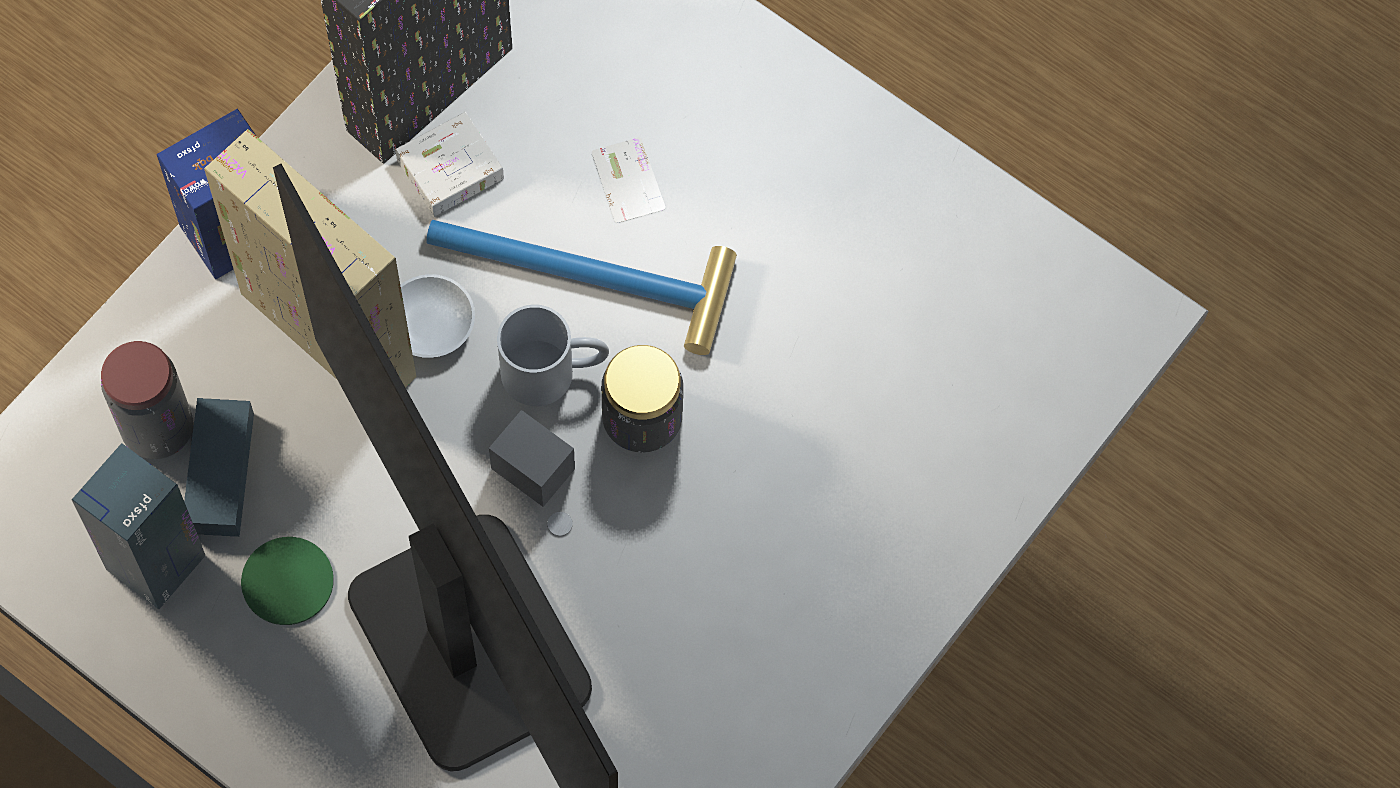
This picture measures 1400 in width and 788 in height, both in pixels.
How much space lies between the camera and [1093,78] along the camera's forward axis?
164.41 inches

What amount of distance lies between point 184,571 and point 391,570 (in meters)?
0.20

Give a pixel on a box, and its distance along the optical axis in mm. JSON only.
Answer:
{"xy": [139, 525], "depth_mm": 2780}

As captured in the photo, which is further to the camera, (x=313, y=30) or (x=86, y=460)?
(x=313, y=30)

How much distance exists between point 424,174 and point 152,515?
51.1 cm

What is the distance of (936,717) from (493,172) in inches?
42.55

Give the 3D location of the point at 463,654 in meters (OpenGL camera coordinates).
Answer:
(-0.222, -0.244, -2.880)

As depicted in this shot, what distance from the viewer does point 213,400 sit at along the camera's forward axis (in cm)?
300.6

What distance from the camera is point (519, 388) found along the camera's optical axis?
3011 millimetres

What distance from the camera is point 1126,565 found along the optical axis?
3.91 meters

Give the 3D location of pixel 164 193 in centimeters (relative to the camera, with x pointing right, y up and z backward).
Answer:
(-71.2, 26.7, -408.5)

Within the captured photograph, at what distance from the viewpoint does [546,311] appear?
9.824 feet

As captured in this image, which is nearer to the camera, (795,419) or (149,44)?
(795,419)

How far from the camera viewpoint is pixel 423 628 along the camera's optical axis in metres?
2.95

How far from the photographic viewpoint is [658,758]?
9.557 feet

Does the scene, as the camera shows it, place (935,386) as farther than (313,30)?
No

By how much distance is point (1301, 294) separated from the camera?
4061 mm

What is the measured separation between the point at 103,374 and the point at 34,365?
1132mm
